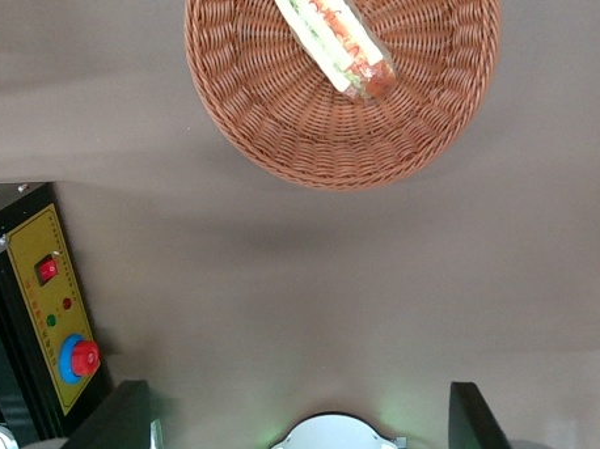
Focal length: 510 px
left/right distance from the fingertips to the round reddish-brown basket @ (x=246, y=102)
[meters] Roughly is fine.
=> 0.08 meters left
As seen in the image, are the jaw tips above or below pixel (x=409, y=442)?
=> above
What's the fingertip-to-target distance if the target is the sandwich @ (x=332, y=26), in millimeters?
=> roughly 343 millimeters
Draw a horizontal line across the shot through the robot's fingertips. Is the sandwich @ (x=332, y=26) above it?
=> yes
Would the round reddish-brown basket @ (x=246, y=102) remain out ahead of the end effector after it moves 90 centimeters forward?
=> no
